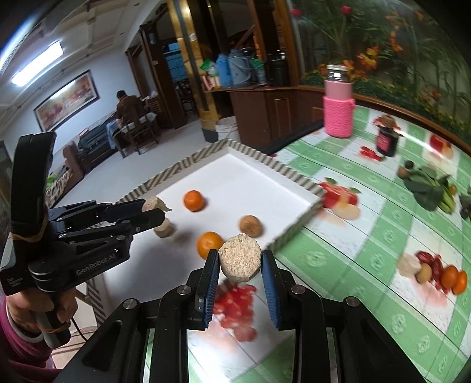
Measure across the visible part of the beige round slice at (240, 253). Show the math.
Actual size: about 3.2 cm
Endpoints: (238, 234), (243, 281)
Apparent size = sqrt((243 - 238)^2 + (281 - 234)^2) = 47 px
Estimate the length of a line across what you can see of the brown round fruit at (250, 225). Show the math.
Actual size: about 3.0 cm
Endpoints: (240, 220), (262, 231)
Apparent size = sqrt((262 - 240)^2 + (231 - 220)^2) = 25 px
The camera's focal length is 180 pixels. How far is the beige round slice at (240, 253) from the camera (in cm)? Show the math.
Distance = focal length * actual size / apparent size = 180 * 3.2 / 47 = 12.3 cm
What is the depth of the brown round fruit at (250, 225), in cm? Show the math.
Distance = focal length * actual size / apparent size = 180 * 3.0 / 25 = 21.6 cm
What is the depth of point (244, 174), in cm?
31.5
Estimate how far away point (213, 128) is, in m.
2.103
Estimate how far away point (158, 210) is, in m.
0.176
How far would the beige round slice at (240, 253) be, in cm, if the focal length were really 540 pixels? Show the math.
Distance = focal length * actual size / apparent size = 540 * 3.2 / 47 = 36.8 cm
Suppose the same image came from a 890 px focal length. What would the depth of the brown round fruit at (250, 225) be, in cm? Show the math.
Distance = focal length * actual size / apparent size = 890 * 3.0 / 25 = 106.8 cm
